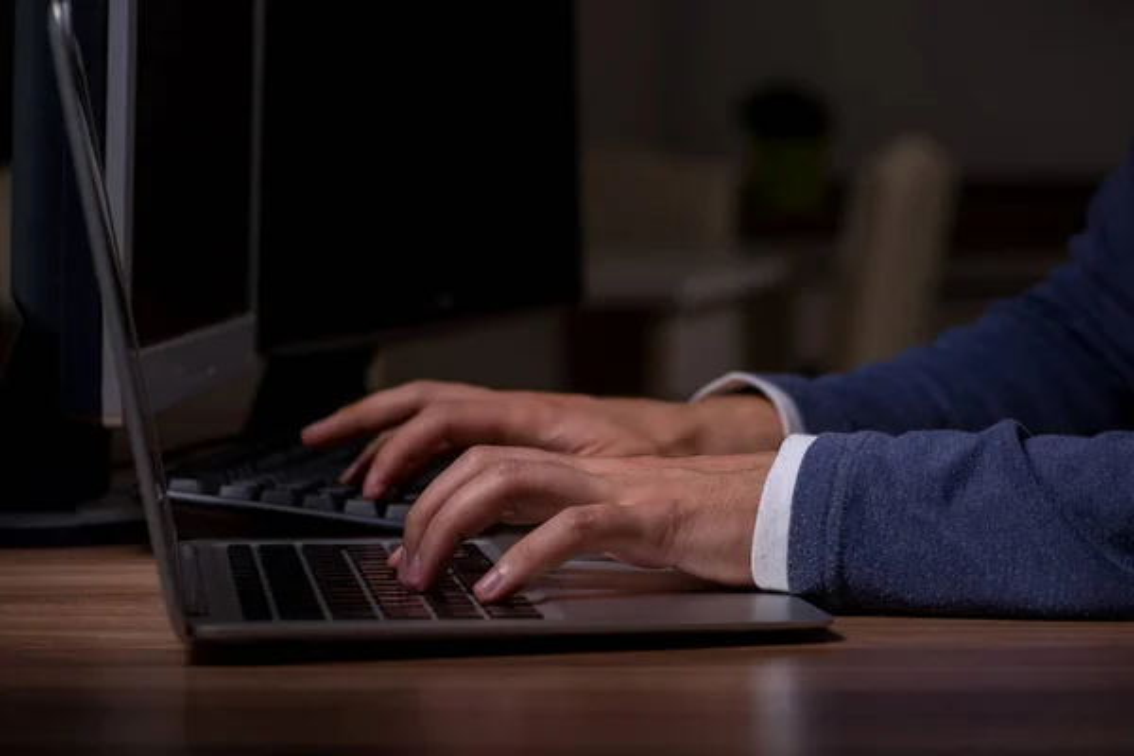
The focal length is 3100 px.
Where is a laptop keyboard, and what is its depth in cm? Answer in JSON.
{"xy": [360, 584], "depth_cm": 109.0}
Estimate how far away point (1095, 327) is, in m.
1.574
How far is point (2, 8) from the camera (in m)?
1.324
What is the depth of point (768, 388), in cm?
145.1
